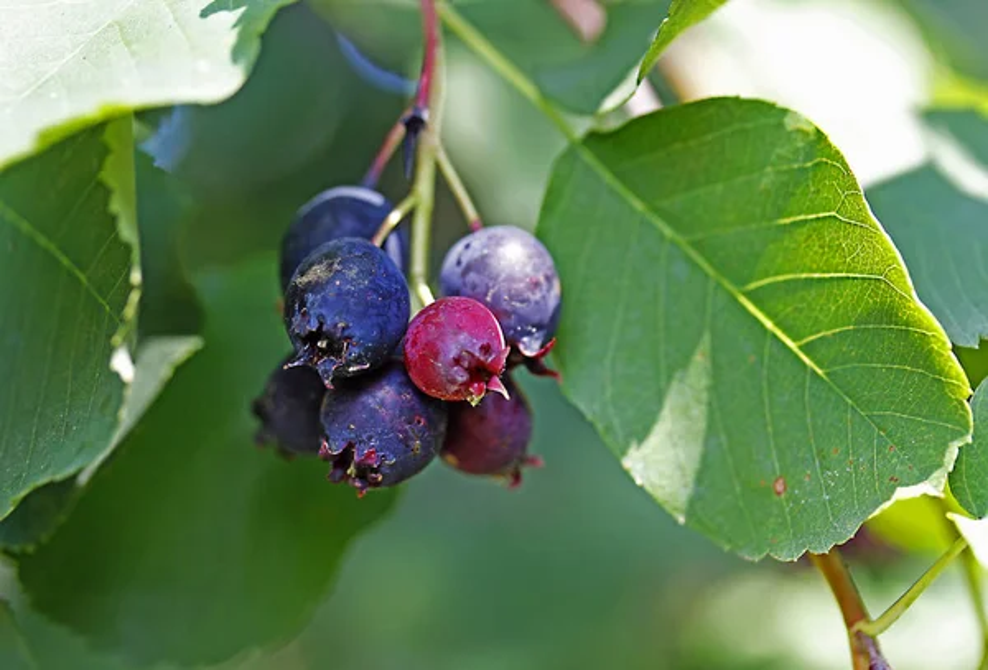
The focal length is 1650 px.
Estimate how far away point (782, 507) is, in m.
0.13
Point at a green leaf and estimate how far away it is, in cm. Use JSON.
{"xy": [746, 326], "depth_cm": 13.3}
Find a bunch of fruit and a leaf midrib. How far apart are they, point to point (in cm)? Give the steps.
Bunch of fruit: at (402, 361), depth ~ 12.3 cm
Leaf midrib: at (725, 280), depth ~ 13.4 cm
Offset in the image plane ~ 2.6 cm
Depth offset = 13.4 - 12.3 = 1.1 cm
Distance = sqrt(offset in the image plane**2 + depth offset**2) = sqrt(2.6**2 + 1.1**2) = 2.8 cm
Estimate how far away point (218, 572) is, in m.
0.17
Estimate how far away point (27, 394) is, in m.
0.12
